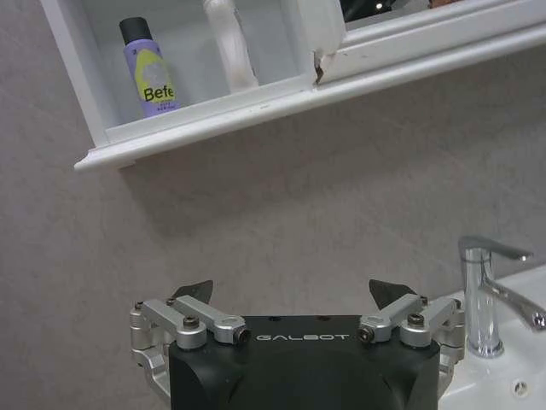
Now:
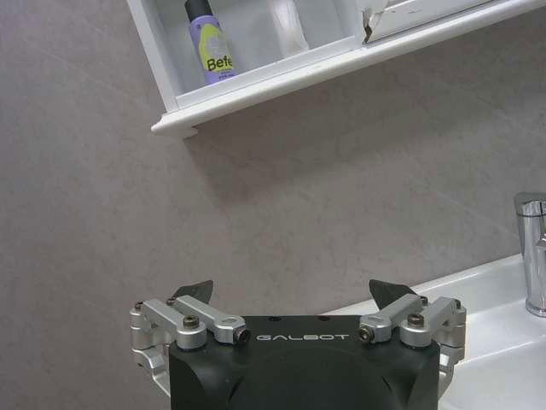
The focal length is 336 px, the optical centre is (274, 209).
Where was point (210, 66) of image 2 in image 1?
[147, 96]
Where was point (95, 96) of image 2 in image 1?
[14, 117]
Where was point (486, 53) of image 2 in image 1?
[436, 95]
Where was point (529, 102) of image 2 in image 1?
[474, 145]
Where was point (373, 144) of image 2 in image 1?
[324, 181]
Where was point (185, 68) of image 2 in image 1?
[122, 92]
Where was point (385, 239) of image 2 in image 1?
[334, 277]
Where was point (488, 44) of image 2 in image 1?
[438, 87]
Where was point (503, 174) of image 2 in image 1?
[449, 214]
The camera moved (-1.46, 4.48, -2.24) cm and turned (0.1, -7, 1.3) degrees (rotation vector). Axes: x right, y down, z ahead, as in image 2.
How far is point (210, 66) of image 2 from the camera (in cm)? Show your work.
Match in image 1: (147, 96)
Lens distortion: small
Corrected for the turn = (147, 96) rotated by (-0.1, 7, -1.3) degrees = (190, 103)
Disparity in y = 103 − 66 = 37 px
Pixels from centre = 103 − 209 = -106 px
Depth = (focal length × move down − pixels from centre × move ahead) ÷ disparity = (336 × 4.48 − (-106) × (-2.24)) ÷ 37 = (1505.28 − 237.44) ÷ 37 = 1267.84 ÷ 37 = 34.3 cm
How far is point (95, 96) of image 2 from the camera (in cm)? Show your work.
Match in image 1: (14, 117)
Lens distortion: small
Corrected for the turn = (14, 117) rotated by (-0.1, 7, -1.3) degrees = (73, 130)
Disparity in y = 130 − 96 = 34 px
Pixels from centre = 130 − 209 = -79 px
Depth = (focal length × move down − pixels from centre × move ahead) ÷ disparity = (336 × 4.48 − (-79) × (-2.24)) ÷ 34 = (1505.28 − 176.96) ÷ 34 = 1328.32 ÷ 34 = 39.1 cm
